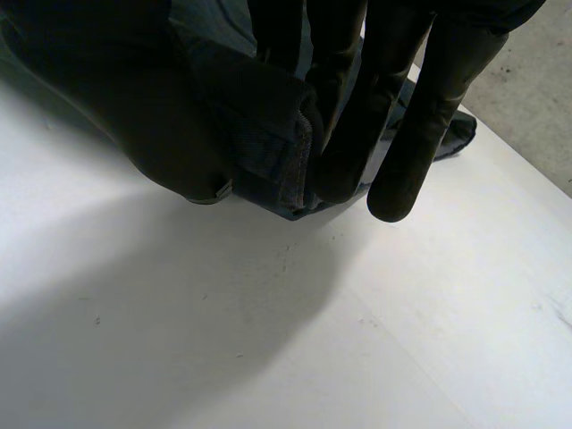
I need to know: is pixel (x=476, y=336) nearer the camera than pixel (x=277, y=278) is?
No.
Pixel (x=562, y=323) vs pixel (x=59, y=252): is the first one farther from the camera?
Yes.
Estimate the true distance between pixel (x=476, y=336) and pixel (x=122, y=305). Answer in a sentence.
As the crow flies, pixel (x=476, y=336) to pixel (x=122, y=305) is 7.3in.
How far is pixel (x=153, y=406) from where the picture was taken? Answer in a sentence.
Measured from the camera, pixel (x=153, y=406) is 4.0in away.
